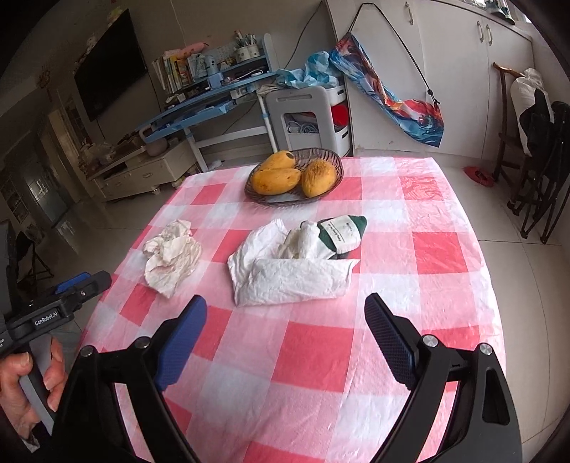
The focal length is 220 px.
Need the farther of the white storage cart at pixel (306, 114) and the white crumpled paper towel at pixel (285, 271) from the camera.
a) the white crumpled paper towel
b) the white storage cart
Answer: b
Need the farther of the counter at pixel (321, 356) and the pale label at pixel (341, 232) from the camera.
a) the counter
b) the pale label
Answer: b
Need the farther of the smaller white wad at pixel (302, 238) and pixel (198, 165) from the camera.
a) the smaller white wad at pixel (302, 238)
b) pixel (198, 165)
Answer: b
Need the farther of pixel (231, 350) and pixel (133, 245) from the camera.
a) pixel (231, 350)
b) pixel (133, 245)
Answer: b
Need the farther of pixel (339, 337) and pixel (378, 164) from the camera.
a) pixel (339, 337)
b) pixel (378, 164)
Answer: b
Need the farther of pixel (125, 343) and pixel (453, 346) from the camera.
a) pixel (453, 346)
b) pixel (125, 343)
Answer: b
